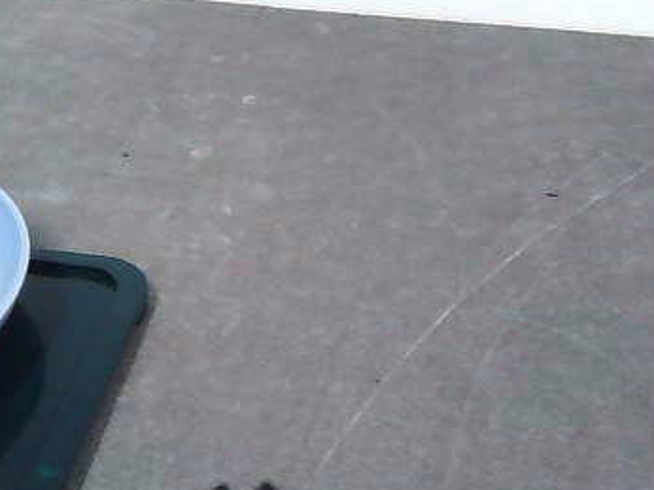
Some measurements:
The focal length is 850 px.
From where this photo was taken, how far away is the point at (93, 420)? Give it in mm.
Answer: 277 millimeters.
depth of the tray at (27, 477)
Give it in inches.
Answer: Looks like 9.9 inches.
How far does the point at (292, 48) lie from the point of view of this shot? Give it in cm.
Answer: Roughly 62.4 centimeters.
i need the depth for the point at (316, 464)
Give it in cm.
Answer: Roughly 28.0 centimeters.
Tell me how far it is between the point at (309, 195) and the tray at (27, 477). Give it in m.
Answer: About 0.227 meters.
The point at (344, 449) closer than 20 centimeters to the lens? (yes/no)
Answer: No.
